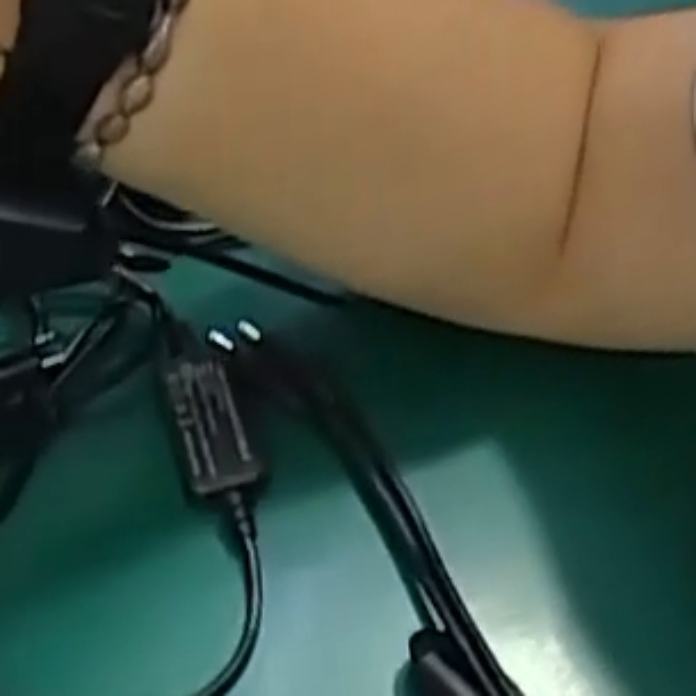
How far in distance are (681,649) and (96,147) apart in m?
0.190

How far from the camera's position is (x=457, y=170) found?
0.343 metres

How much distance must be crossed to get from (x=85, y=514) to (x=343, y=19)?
0.495ft

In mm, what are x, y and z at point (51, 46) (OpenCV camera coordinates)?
(-56, -57, 259)

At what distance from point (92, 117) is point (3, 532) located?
13.8cm

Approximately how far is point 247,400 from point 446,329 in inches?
2.31

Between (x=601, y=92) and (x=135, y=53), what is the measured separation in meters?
0.132

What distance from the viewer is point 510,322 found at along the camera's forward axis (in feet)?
1.233

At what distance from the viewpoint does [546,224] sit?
35.3cm

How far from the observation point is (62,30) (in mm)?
257

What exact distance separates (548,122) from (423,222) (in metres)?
0.042

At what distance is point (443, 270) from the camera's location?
13.87 inches

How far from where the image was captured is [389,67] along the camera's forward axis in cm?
32.7

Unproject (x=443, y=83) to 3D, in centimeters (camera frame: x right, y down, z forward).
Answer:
(2.3, -6.4, 33.6)

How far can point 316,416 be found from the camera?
15.23 inches

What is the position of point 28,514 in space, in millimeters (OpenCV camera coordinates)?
(-84, 44, 371)

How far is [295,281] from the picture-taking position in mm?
370

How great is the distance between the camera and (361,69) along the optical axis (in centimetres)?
32.2
